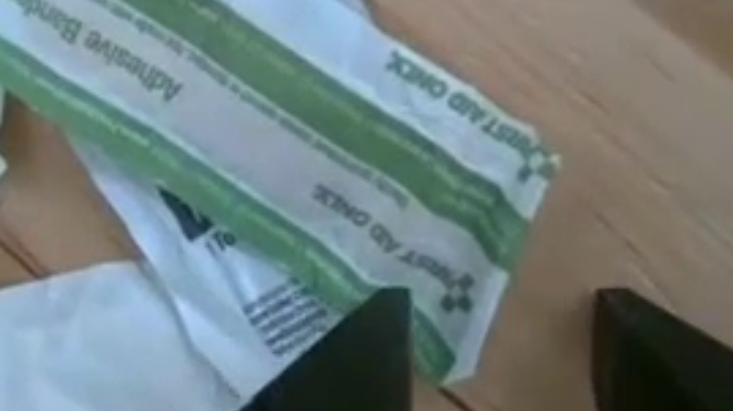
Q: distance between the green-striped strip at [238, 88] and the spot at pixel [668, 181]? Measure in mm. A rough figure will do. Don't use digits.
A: Fifty-five millimetres
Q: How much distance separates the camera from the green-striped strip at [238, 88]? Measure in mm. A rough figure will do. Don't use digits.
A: One hundred sixteen millimetres
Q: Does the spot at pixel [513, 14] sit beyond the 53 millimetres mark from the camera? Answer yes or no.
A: Yes
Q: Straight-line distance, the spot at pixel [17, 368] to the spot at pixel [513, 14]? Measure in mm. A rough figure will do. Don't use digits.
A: One hundred seven millimetres
